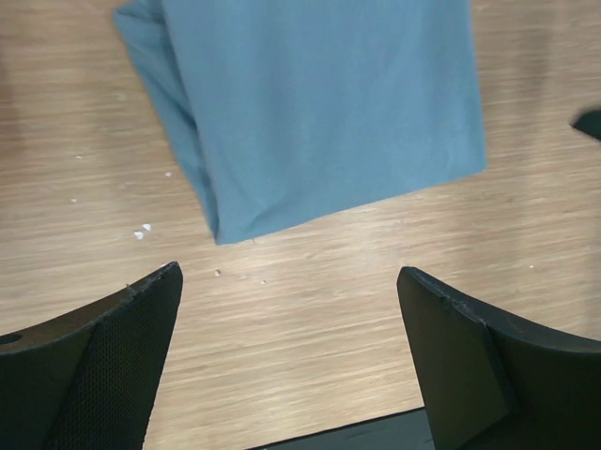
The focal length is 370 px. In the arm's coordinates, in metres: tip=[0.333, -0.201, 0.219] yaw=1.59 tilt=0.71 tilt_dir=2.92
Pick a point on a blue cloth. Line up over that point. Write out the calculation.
Blue cloth: at (305, 110)
Where the gripper would land: (251, 206)
Gap right in the picture ≈ 0.050 m
Gap up in the picture ≈ 0.086 m
Picture right, in the arm's axes = (cos(yaw), sin(yaw)) = (cos(1.59), sin(1.59)) = (-0.019, 1.000)
Picture up, in the arm's axes = (-sin(yaw), cos(yaw)) = (-1.000, -0.019)
Move = gap right · picture right + gap up · picture up = 0.050 · (-0.019, 1.000) + 0.086 · (-1.000, -0.019) = (-0.087, 0.048) m
Goal = tip + move = (0.333, -0.201) + (-0.087, 0.048) = (0.246, -0.153) m
Distance to move = √((-0.087)² + 0.048²) = 0.099 m
Lined up to begin with (within 0.02 m)? 0.099 ≥ 0.02, so no
